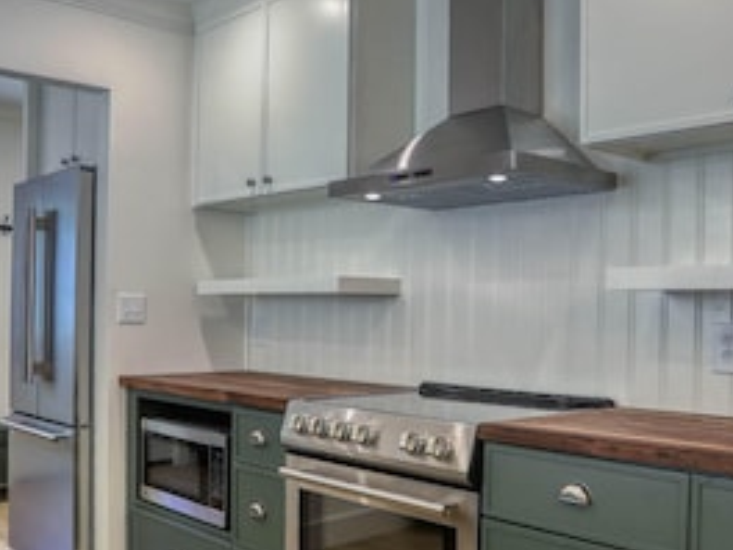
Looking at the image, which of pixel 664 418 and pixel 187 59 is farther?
pixel 187 59

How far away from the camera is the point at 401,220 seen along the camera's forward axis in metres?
3.37

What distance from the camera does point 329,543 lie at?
265cm

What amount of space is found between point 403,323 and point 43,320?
5.48ft

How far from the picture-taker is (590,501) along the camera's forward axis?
1982mm

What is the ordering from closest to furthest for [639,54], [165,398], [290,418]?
[639,54], [290,418], [165,398]

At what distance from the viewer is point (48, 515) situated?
388cm

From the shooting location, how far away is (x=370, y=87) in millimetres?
3243

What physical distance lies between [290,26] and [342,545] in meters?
1.92

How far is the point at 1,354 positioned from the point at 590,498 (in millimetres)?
4781

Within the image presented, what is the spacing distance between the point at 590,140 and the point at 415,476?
3.30ft

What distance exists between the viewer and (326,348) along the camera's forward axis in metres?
3.65

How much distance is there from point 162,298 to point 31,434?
0.87m

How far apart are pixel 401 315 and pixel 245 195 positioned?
82cm

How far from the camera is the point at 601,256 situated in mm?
2731

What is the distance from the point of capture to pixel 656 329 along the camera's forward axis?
101 inches

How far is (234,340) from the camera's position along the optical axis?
13.4 ft

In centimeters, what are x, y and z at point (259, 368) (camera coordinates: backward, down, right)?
(-400, 42, -48)

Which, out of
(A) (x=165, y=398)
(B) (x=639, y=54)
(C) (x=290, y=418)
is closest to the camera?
(B) (x=639, y=54)

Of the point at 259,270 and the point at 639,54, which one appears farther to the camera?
the point at 259,270

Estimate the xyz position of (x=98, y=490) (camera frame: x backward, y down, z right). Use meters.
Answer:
(-3.66, 0.89, -1.11)

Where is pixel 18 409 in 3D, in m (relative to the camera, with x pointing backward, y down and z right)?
(-4.13, 0.63, -1.62)

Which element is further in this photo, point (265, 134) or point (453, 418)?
point (265, 134)
